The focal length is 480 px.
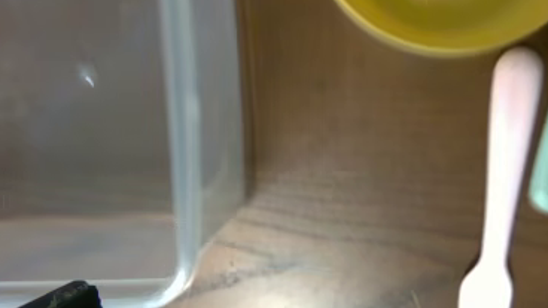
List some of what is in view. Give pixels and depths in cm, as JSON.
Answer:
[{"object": "container", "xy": [33, 109], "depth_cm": 28.6}, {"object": "pink fork", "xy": [498, 213], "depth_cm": 22.3}]

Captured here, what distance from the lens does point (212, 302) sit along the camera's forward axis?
0.274 metres

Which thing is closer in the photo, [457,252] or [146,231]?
[457,252]

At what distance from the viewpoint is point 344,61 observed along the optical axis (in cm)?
24.2

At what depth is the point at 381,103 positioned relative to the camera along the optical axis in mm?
239

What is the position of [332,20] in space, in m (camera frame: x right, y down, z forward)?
(0.030, -0.067, 0.241)

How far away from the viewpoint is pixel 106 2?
0.268m

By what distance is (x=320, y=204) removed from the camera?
0.828 feet

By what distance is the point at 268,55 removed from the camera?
251 millimetres

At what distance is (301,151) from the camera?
0.827ft

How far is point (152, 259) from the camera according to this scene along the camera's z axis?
0.912ft

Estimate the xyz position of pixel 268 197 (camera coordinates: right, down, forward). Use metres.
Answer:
(-0.002, 0.023, 0.259)

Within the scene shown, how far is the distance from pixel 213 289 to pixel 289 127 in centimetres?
10.0

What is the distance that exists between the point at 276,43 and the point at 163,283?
0.480ft

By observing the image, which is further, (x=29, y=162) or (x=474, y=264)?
(x=29, y=162)

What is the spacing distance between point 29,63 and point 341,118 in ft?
0.581

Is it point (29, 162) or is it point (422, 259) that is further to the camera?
point (29, 162)

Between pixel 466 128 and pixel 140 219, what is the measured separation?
7.13 inches
